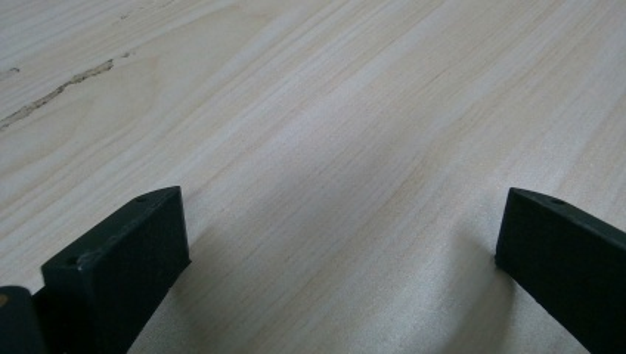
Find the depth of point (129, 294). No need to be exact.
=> roughly 6 centimetres
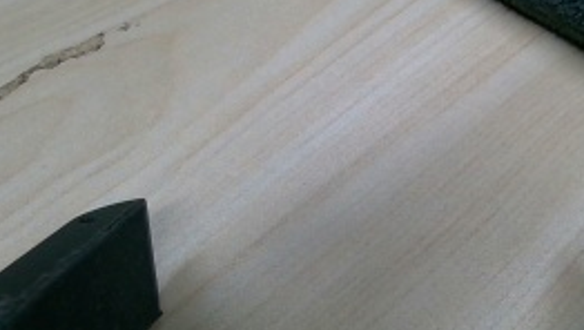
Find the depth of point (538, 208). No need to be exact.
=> roughly 10 centimetres
